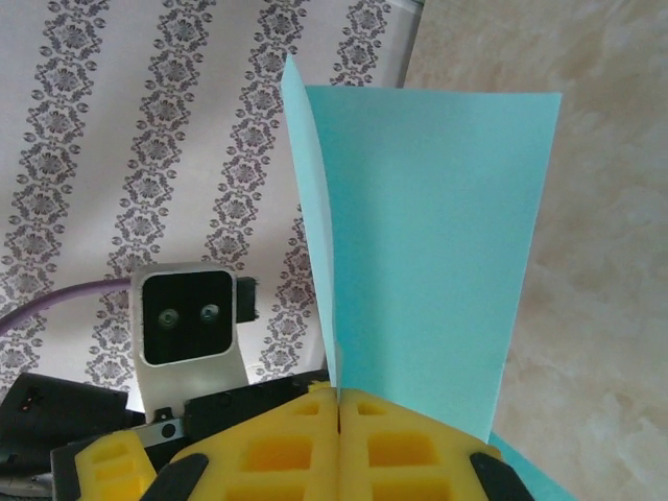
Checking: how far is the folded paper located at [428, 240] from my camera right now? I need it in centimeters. ~13.0 centimetres
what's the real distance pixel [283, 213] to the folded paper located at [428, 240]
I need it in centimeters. ~56.9 centimetres
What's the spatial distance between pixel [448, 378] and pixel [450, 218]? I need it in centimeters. ~5.2 centimetres
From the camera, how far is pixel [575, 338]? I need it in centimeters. ~27.0 centimetres
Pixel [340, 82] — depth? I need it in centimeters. ~67.7 centimetres
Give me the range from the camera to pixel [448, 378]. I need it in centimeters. ~13.4 centimetres
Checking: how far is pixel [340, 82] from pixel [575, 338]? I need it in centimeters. ~55.1 centimetres
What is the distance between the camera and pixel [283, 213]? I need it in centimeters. ~68.4 centimetres
